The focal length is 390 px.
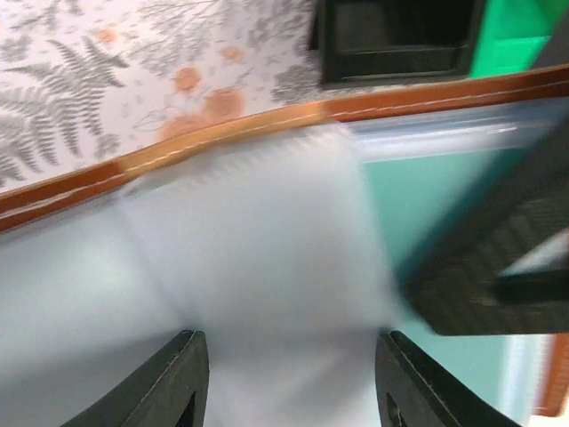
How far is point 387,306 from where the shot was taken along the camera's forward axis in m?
0.092

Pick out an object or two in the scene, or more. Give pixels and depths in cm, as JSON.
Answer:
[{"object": "teal card", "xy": [419, 191], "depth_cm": 7.8}, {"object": "pale card", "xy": [264, 240], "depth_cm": 8.3}]

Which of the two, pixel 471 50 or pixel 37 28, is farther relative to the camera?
pixel 37 28

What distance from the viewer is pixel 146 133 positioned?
0.989 feet

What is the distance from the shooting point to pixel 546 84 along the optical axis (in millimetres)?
67

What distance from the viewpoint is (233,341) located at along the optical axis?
3.71 inches

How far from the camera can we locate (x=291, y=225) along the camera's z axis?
0.268 feet

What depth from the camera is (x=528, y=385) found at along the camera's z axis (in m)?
0.100

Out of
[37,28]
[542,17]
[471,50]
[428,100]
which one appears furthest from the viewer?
[542,17]

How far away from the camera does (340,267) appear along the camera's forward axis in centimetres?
8.6

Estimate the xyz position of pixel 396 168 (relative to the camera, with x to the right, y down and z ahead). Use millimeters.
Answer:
(22, -9, 76)

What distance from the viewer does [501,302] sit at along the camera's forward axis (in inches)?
3.10

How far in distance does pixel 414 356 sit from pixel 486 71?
29.7cm

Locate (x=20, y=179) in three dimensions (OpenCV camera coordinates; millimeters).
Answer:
(-197, -25, 285)

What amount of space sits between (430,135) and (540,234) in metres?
0.026

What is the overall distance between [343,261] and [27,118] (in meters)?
0.314

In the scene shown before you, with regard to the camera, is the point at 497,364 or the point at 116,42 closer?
the point at 497,364

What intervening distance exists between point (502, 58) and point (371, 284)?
0.290 metres
